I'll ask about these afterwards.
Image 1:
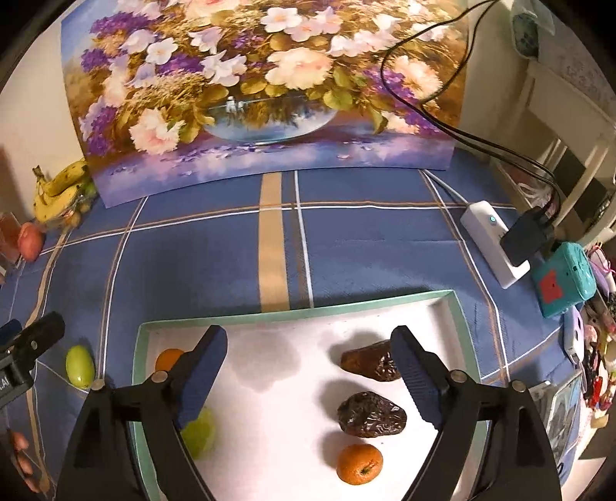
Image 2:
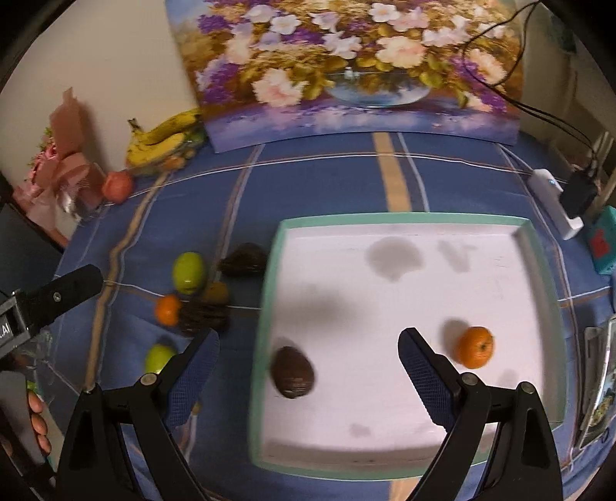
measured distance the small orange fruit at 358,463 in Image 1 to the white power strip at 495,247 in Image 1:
26.6 centimeters
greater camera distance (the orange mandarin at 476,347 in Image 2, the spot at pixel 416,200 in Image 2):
the spot at pixel 416,200 in Image 2
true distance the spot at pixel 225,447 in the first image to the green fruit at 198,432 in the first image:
3.3 centimeters
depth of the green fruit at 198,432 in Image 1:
12.8 centimeters
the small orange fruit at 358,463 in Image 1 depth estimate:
11.7 centimeters
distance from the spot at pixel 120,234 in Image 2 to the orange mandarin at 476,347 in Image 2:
54.3 centimeters
